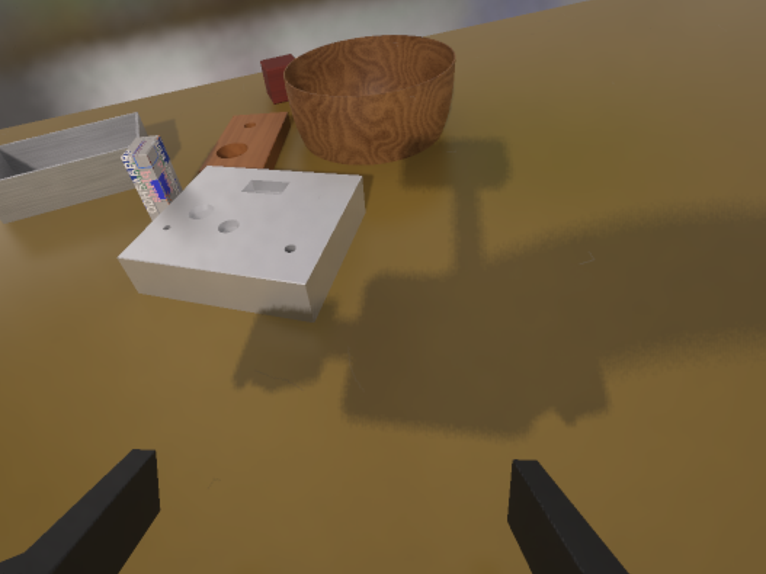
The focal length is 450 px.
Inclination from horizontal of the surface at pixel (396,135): 82 degrees
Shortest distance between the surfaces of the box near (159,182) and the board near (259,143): 32 mm
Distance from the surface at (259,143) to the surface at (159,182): 106 mm
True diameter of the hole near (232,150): 25 mm
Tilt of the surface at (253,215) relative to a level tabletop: 0 degrees
